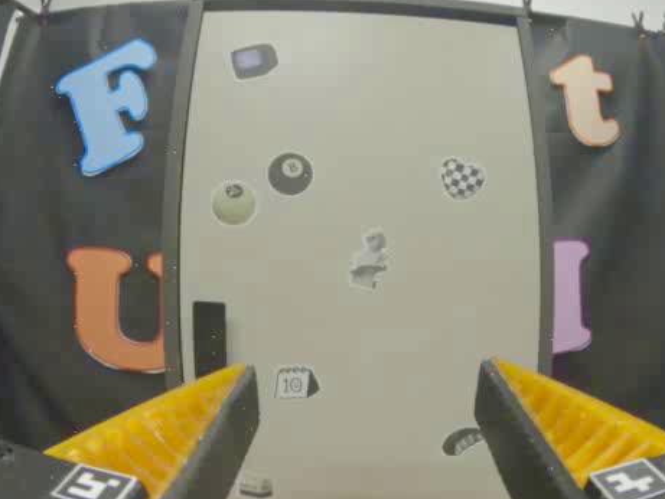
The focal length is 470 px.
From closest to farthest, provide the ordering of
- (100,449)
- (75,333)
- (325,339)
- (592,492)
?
(592,492) → (100,449) → (325,339) → (75,333)

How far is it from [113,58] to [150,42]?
108 mm

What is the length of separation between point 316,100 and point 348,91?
32mm

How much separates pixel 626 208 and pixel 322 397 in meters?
0.92

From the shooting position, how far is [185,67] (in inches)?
16.22

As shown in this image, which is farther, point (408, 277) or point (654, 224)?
point (654, 224)

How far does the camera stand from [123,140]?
99.1 cm

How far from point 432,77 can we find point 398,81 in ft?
0.11

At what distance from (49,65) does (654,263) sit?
64.41 inches

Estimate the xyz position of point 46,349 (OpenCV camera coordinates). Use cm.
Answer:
(-65.5, 28.4, 92.9)

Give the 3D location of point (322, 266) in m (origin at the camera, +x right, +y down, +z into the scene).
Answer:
(-0.009, 0.017, 0.416)

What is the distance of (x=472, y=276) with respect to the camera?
0.42 meters

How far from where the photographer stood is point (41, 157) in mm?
978

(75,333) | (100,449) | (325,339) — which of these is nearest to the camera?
(100,449)

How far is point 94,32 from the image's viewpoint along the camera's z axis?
1.01 metres

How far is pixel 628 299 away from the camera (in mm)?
951

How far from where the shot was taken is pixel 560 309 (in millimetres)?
971

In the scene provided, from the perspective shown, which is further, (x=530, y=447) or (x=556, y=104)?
(x=556, y=104)

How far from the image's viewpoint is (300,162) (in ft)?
1.37

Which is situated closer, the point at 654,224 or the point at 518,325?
the point at 518,325

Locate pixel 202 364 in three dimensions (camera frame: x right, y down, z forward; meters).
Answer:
(-0.114, 0.118, 0.397)

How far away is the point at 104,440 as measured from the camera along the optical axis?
9.8 centimetres

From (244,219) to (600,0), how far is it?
1679 millimetres
